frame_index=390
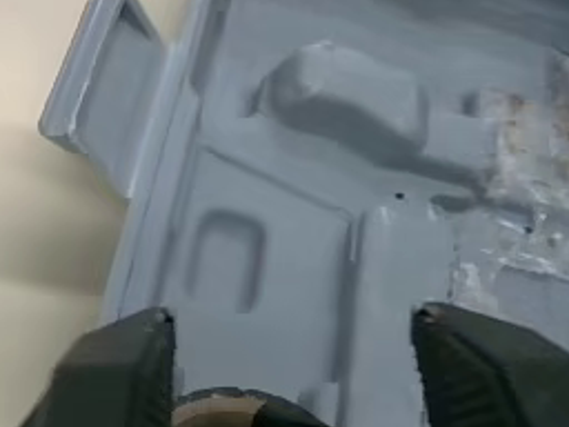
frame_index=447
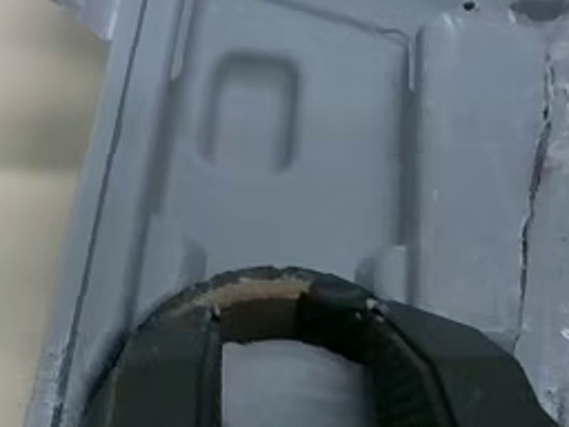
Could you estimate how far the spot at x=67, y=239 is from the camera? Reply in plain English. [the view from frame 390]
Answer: Measured from the camera, the spot at x=67, y=239 is 17.1 centimetres away.
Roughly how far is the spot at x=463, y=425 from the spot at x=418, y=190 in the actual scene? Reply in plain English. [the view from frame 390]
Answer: The straight-line distance between the spot at x=463, y=425 and the spot at x=418, y=190 is 10.9 centimetres.
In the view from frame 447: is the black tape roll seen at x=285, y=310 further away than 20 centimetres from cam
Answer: no
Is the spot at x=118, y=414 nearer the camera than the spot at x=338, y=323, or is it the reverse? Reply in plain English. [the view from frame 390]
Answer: Between the spot at x=338, y=323 and the spot at x=118, y=414, the nearer to the camera turns out to be the spot at x=118, y=414.
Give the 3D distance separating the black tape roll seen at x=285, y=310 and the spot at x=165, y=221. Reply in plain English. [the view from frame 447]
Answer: The distance of the black tape roll seen at x=285, y=310 from the spot at x=165, y=221 is about 2.3 centimetres.
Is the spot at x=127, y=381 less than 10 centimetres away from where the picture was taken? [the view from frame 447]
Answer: yes
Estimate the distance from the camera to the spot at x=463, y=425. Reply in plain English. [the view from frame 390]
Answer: Relative to the camera, the spot at x=463, y=425 sits at a depth of 8.2 centimetres.
